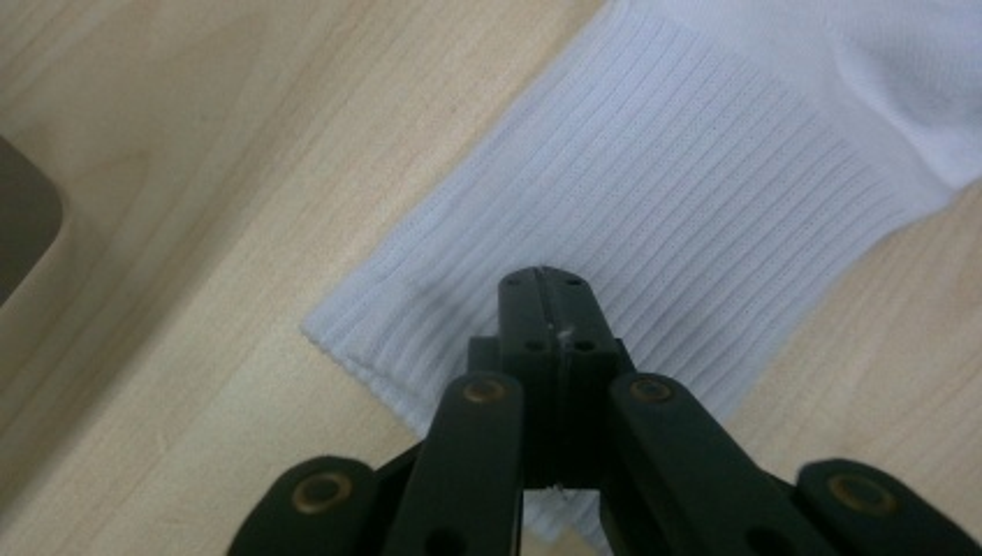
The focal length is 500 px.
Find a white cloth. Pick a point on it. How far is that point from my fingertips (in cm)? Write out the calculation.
Where the fingertips would meet: at (534, 311), depth ≈ 11.4 cm
White cloth: at (737, 133), depth ≈ 10.5 cm
Ahead = object depth - fingertip depth = 10.5 - 11.4 = -0.9 cm
Right of the fingertips ≈ 4.2 cm
Down from the fingertips ≈ -3.8 cm
Total distance = sqrt(ahead^2 + right^2 + down^2) = sqrt((-0.9)^2 + 4.2^2 + (-3.8)^2) = 5.7 cm
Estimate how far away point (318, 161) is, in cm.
11.5
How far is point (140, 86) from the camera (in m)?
0.114
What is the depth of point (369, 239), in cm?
11.5
